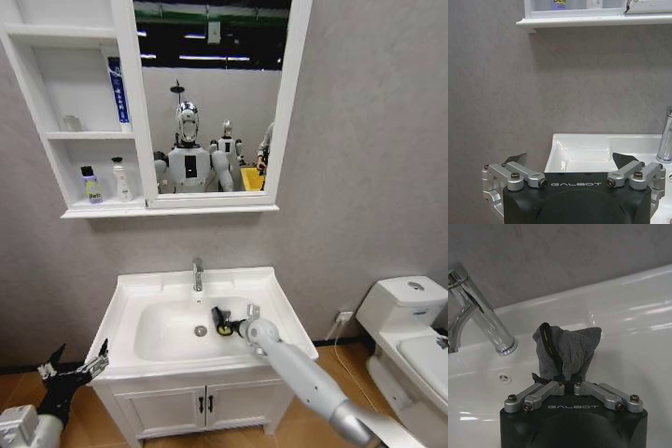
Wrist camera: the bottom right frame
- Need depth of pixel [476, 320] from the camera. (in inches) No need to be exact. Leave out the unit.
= 13
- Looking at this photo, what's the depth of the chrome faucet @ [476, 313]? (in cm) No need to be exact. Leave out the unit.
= 31
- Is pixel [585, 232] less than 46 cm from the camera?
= Yes.
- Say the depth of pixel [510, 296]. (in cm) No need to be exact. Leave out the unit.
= 38
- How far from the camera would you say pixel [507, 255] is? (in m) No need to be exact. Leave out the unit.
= 0.33
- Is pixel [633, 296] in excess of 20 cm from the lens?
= Yes.
